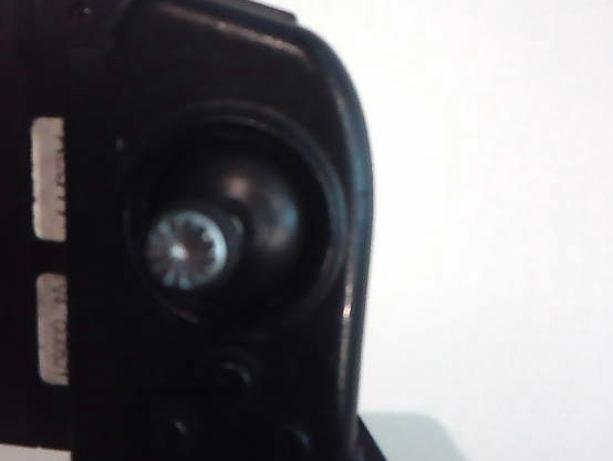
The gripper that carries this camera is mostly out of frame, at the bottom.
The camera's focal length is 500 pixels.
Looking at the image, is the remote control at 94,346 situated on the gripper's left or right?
left

